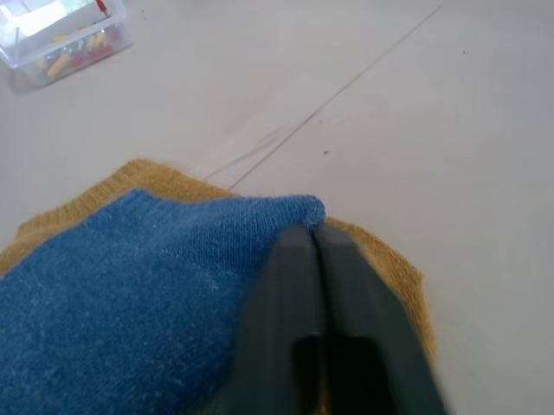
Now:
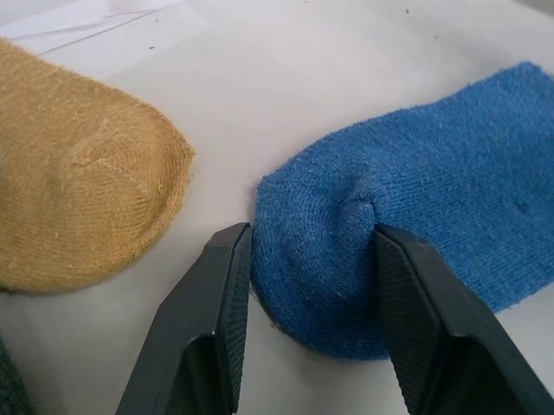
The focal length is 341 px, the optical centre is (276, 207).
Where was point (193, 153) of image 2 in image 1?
[422, 274]
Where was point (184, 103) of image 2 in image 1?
[382, 209]
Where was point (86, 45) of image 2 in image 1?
[268, 164]
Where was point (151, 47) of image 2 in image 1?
[326, 152]
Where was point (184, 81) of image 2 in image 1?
[373, 183]
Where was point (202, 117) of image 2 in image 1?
[408, 223]
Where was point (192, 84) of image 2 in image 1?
[382, 185]
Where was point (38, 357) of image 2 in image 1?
out of view
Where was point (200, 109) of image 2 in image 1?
[402, 214]
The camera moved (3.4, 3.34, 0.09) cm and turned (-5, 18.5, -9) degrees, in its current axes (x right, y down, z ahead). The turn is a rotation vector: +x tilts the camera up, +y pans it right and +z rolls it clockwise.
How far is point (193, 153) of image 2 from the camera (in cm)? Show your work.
Match in image 1: (422, 274)
Lens distortion: small
Corrected for the turn = (422, 274) rotated by (5, -18.5, 9) degrees = (294, 251)
Shift in x = 294 - 193 = 101 px
Pixels from centre = 294 - 276 = 18 px
Depth = (focal length * move right - pixels from centre * move ahead) / shift = (341 * 3.4 - 18 * 0.09) / 101 = (1159.4 - 1.62) / 101 = 1157.78 / 101 = 11.5 cm
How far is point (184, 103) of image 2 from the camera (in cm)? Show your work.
Match in image 1: (382, 209)
Lens distortion: small
Corrected for the turn = (382, 209) rotated by (5, -18.5, 9) degrees = (270, 187)
Shift in x = 270 - 184 = 86 px
Pixels from centre = 270 - 276 = -6 px
Depth = (focal length * move right - pixels from centre * move ahead) / shift = (341 * 3.4 - (-6) * 0.09) / 86 = (1159.4 - (-0.54)) / 86 = 1159.94 / 86 = 13.5 cm
